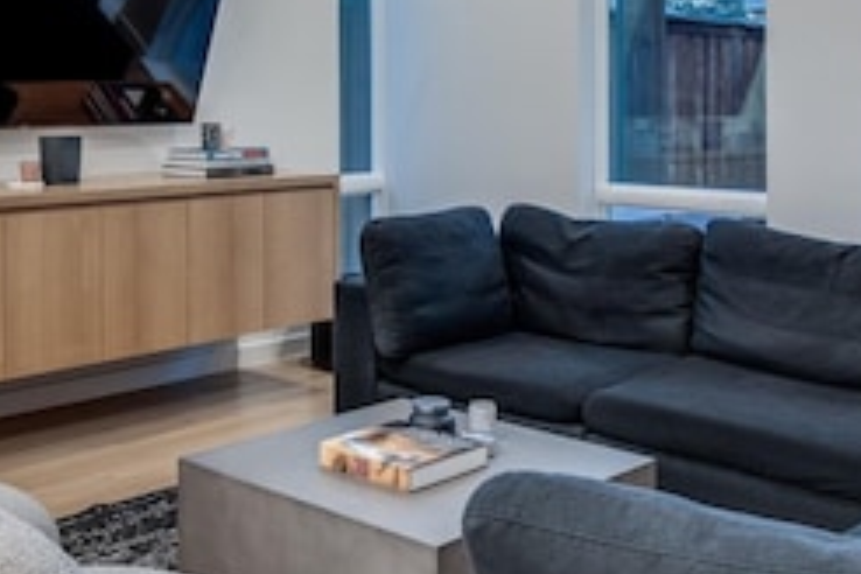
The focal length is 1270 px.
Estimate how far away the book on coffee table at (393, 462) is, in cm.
269.9
